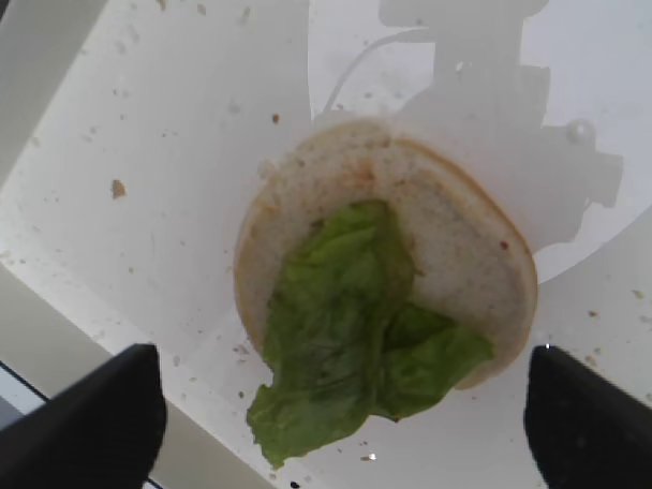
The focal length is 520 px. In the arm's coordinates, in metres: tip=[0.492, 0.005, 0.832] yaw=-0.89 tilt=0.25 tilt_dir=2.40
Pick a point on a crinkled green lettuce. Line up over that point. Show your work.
Crinkled green lettuce: pixel (341, 323)
Going straight down, the gripper lands at: (368, 324)
Error right in the image ≈ -0.006 m
Error up in the image ≈ 0.000 m
Image right, in the arm's axes = (cos(yaw), sin(yaw)) = (cos(-0.89), sin(-0.89)) = (0.629, -0.777)
Image up, in the arm's axes = (-sin(yaw), cos(yaw)) = (0.777, 0.629)
Move = error right * image right + error up * image up = -0.006 * (0.629, -0.777) + 0.000 * (0.777, 0.629) = (-0.004, 0.005) m
Goal = tip + move = (0.492, 0.005) + (-0.004, 0.005) = (0.488, 0.010) m
Length of the move = sqrt((-0.004)^2 + 0.005^2) = 0.006 m
Lined up before the move (within 0.02 m)? 0.006 < 0.02, so yes
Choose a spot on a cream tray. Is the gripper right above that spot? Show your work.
Cream tray: pixel (162, 129)
Going straight down, the gripper lands at: (368, 324)
Error right in the image ≈ -0.069 m
Error up in the image ≈ 0.045 m
Image right, in the arm's axes = (cos(yaw), sin(yaw)) = (cos(-0.89), sin(-0.89)) = (0.629, -0.777)
Image up, in the arm's axes = (-sin(yaw), cos(yaw)) = (0.777, 0.629)
Move = error right * image right + error up * image up = -0.069 * (0.629, -0.777) + 0.045 * (0.777, 0.629) = (-0.008, 0.082) m
Goal = tip + move = (0.492, 0.005) + (-0.008, 0.082) = (0.484, 0.087) m
Length of the move = sqrt((-0.008)^2 + 0.082^2) = 0.082 m
Lined up (within 0.02 m)? 0.082 >= 0.02, so no
